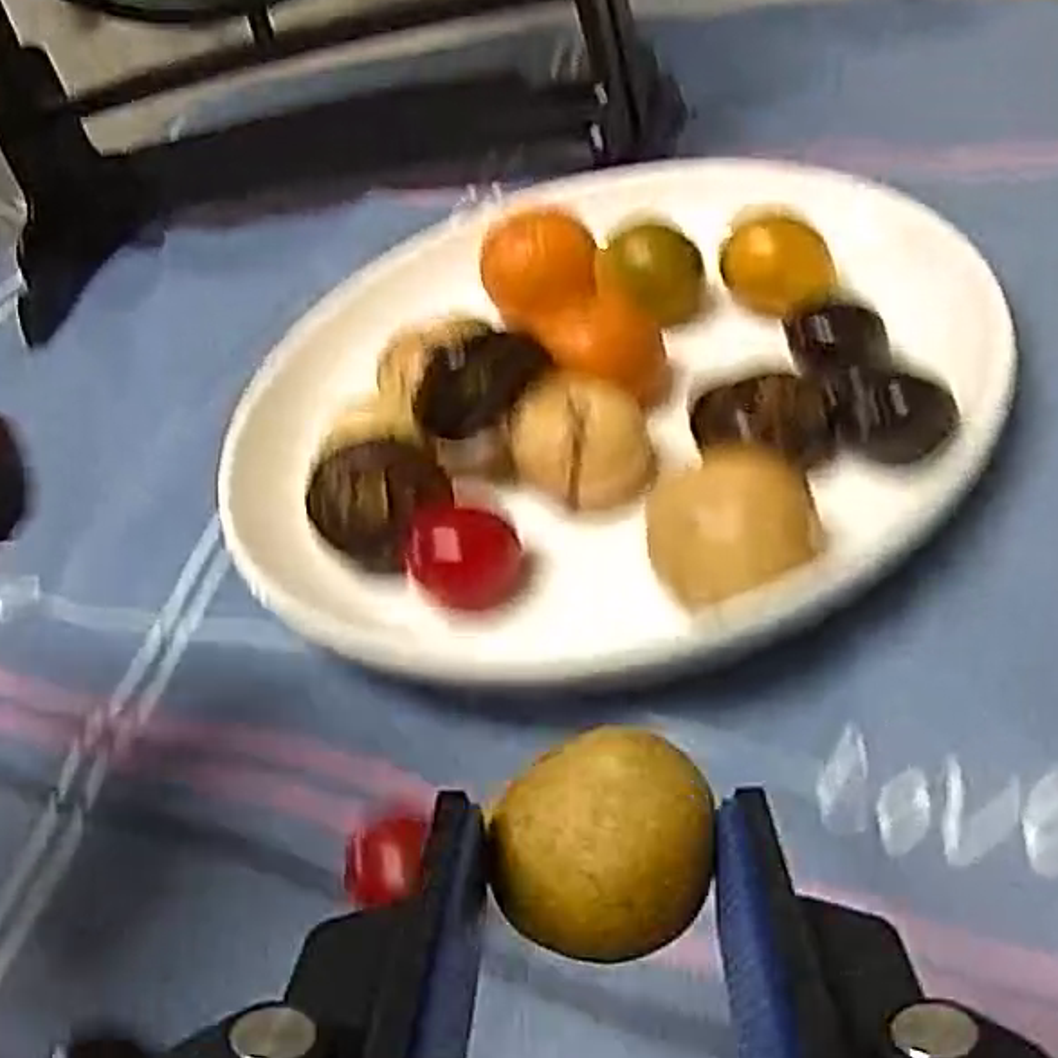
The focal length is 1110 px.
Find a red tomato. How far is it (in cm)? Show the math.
Location: (465, 559)
Edges: (404, 546), (521, 569)
Span in pixels = √((521 − 404)² + (569 − 546)²) = 119 px
Physical span ≈ 3.3 cm
Distance = focal length × physical span ÷ span in pixels = 1110 × 3.3 ÷ 119 = 30.8 cm
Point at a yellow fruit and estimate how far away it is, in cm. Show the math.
Location: (606, 819)
Edges: (600, 729), (600, 961)
Span in pixels = 961 − 729 = 232 px
Physical span ≈ 2.6 cm
Distance = focal length × physical span ÷ span in pixels = 1110 × 2.6 ÷ 232 = 12.4 cm
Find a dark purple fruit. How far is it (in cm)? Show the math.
Location: (777, 413)
Edges: (694, 399), (834, 428)
Span in pixels = √((834 − 694)² + (428 − 399)²) = 143 px
Physical span ≈ 4.2 cm
Distance = focal length × physical span ÷ span in pixels = 1110 × 4.2 ÷ 143 = 32.6 cm
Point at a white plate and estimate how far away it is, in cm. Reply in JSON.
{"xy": [586, 615], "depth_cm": 30.6}
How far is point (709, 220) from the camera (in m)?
0.416
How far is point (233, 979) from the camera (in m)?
0.253
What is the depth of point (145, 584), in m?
0.372
